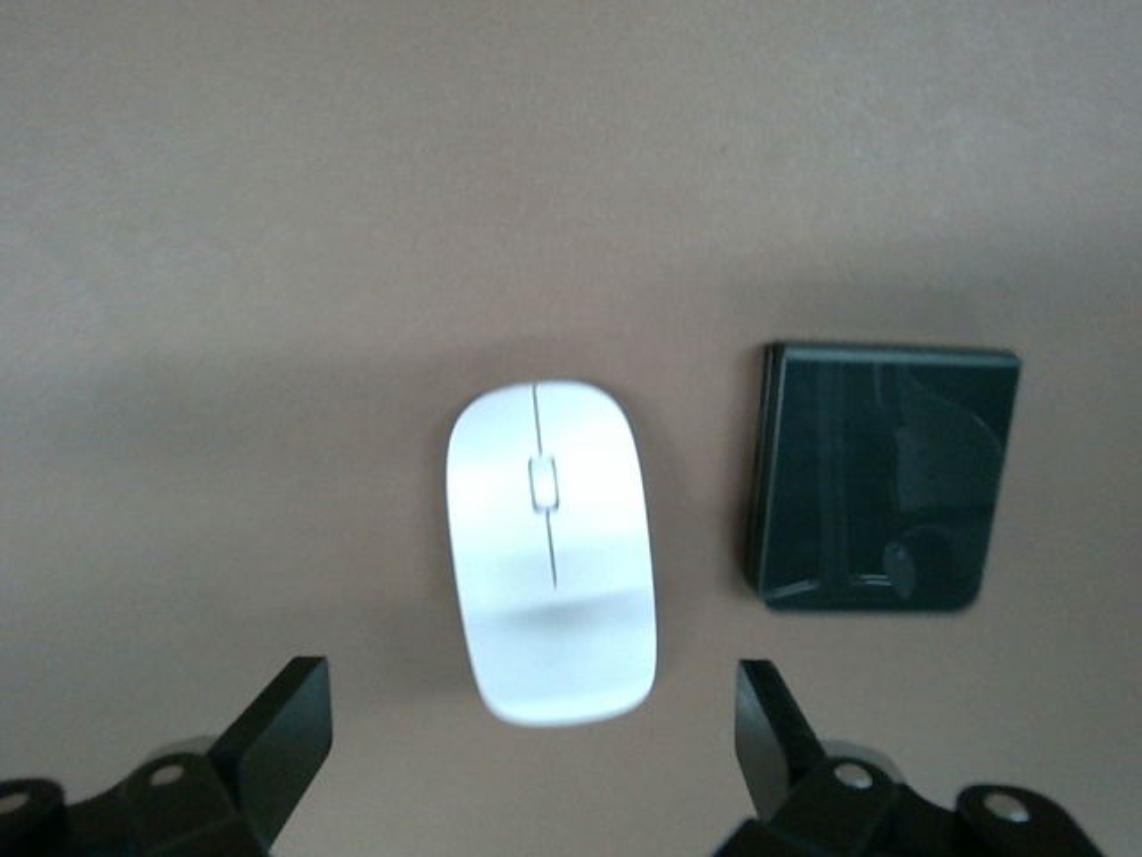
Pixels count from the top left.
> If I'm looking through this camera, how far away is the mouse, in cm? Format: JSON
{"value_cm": 20}
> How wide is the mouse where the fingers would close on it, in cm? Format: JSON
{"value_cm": 6}
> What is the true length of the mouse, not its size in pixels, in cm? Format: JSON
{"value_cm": 11}
